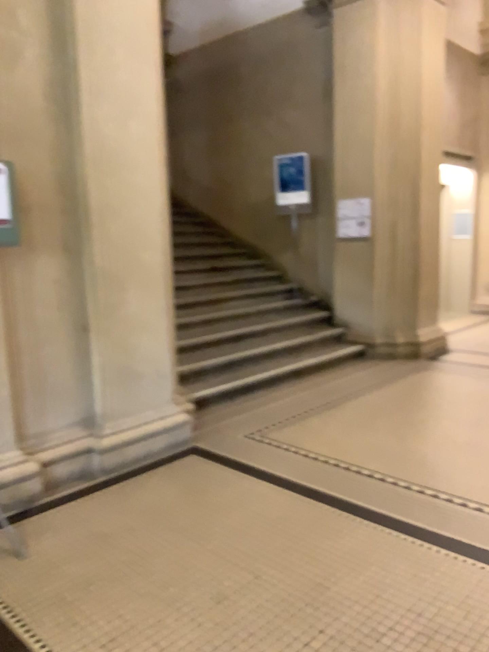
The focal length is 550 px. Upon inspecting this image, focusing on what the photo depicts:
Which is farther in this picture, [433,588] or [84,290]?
[84,290]

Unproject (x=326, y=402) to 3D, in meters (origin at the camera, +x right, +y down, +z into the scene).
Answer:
(0.69, 0.67, 4.71)

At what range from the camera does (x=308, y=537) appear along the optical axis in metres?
2.62

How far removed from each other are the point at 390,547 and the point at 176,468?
1455mm

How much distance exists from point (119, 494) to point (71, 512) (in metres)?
0.29

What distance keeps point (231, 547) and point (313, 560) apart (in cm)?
38

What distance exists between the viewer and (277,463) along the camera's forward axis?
137 inches

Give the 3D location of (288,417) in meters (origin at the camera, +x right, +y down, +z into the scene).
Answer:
(0.34, 0.74, 4.37)

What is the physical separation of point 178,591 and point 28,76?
271 centimetres

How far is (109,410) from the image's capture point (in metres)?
3.50

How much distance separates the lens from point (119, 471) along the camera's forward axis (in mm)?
3398

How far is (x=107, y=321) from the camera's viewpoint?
341 centimetres

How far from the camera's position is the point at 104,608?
215 centimetres

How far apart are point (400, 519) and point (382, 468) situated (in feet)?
1.99

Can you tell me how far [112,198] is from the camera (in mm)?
3354

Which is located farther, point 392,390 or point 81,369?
point 392,390

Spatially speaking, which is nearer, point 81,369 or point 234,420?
point 81,369

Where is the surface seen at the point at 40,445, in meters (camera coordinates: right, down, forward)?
(-1.20, 0.71, 3.21)

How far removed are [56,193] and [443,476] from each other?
2810mm

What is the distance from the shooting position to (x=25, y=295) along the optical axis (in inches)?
122

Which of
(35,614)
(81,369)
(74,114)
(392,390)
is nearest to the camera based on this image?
(35,614)

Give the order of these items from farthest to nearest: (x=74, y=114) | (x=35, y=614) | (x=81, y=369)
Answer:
1. (x=81, y=369)
2. (x=74, y=114)
3. (x=35, y=614)

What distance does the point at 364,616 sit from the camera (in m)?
2.06
